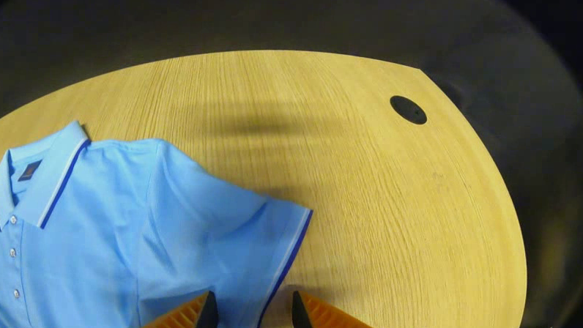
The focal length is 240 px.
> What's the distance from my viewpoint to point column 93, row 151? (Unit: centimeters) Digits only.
15.3
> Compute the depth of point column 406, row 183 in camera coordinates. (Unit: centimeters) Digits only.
19.7
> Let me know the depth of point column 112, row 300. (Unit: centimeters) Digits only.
9.1
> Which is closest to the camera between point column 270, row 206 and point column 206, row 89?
point column 270, row 206
